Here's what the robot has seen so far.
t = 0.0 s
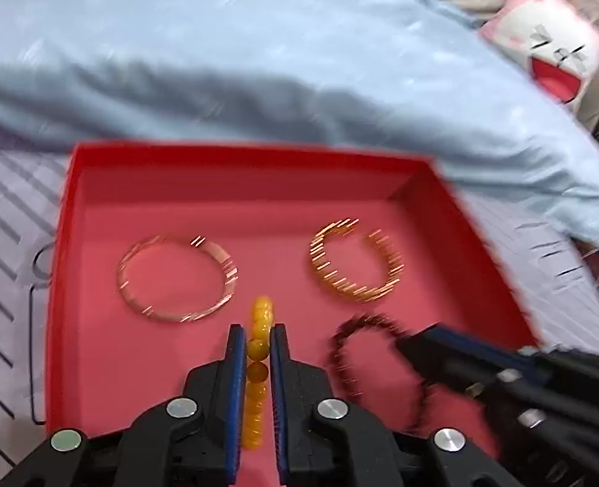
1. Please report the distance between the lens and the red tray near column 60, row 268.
~134 mm.
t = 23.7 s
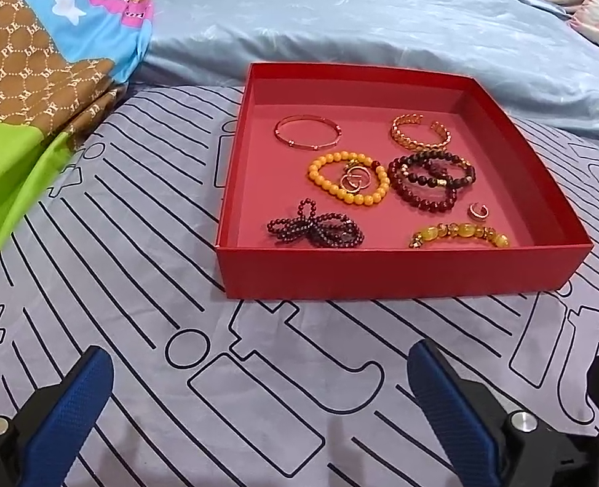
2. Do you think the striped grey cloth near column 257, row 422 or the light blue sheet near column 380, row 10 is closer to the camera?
The striped grey cloth.
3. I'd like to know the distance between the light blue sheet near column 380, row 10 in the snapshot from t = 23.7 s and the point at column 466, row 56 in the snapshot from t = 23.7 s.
~200 mm.
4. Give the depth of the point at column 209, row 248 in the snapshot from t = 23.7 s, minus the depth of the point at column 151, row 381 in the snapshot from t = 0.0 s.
93 mm.
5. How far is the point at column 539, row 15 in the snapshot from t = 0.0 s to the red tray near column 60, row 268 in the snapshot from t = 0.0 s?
~1227 mm.
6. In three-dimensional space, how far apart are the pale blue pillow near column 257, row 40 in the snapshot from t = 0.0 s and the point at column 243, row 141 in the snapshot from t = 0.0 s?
~112 mm.
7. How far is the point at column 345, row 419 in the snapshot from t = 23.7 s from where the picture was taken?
~180 mm.
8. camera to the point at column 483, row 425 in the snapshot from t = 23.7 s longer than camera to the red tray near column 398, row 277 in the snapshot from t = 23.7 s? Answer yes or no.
No.
